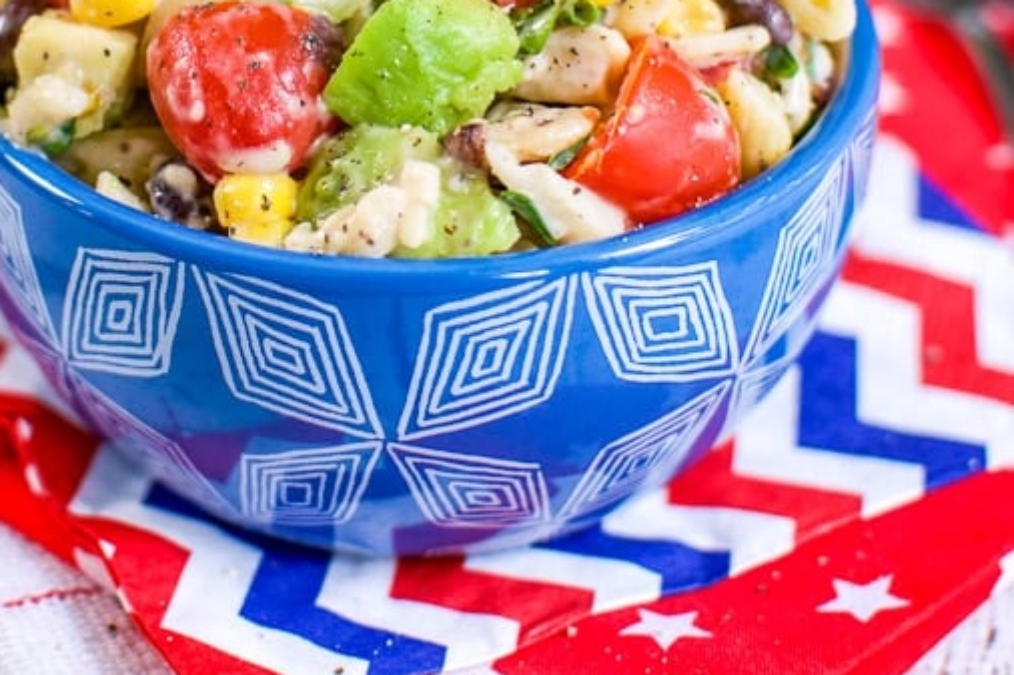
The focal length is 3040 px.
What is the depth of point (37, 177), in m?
0.39
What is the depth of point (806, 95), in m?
0.41
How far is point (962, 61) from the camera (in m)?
0.52
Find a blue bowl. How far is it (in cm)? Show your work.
Location: (409, 341)
Edge pixels: (17, 333), (802, 341)
Apparent size = √((802 − 17)² + (341 − 333)²) = 785 px
Actual size ≈ 10.0 cm
Depth = focal length × actual size ÷ apparent size = 3040 × 10.0 ÷ 785 = 38.7 cm
